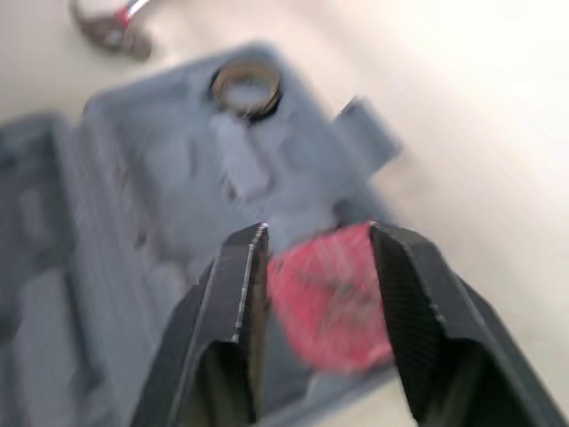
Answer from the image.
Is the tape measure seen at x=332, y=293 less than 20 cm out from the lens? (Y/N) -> Y
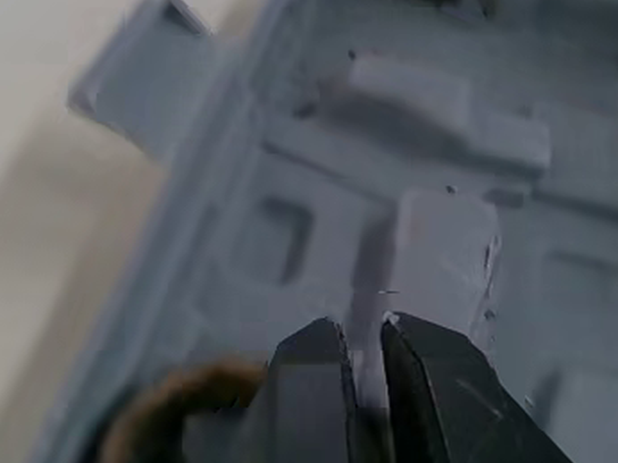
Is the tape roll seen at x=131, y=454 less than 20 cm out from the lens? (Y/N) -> Y
